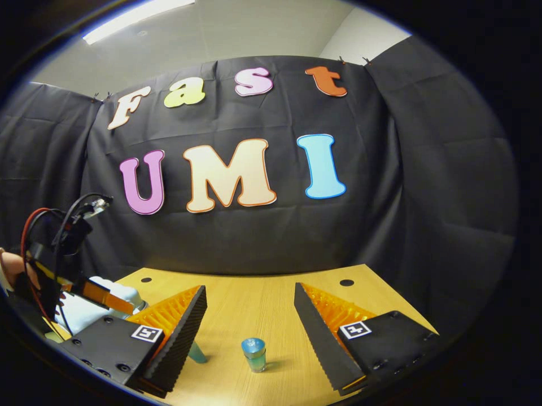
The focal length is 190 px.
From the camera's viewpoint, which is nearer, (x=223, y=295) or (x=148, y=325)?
(x=148, y=325)

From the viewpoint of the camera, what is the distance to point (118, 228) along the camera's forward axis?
65.5cm

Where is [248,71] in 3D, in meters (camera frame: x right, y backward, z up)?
(-0.094, -0.743, 0.823)

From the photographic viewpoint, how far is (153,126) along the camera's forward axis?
2.236ft

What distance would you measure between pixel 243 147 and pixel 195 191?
283mm

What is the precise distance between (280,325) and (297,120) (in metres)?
0.877

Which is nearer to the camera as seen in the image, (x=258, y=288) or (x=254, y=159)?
(x=258, y=288)

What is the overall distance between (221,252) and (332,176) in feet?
1.904

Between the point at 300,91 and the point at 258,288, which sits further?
the point at 300,91

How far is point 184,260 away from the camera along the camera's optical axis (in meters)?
0.700

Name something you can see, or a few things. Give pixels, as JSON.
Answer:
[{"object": "long ceiling light", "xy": [136, 14]}, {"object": "plain white wall", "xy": [255, 29]}]

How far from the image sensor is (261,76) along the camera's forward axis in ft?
2.449

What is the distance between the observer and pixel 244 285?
639 millimetres

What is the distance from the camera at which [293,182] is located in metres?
0.714

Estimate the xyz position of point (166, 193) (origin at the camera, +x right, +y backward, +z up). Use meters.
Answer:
(-0.430, -0.668, 0.048)

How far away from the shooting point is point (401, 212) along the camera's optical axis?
758 millimetres

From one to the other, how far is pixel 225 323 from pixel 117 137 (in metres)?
1.116

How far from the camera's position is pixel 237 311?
0.464 meters
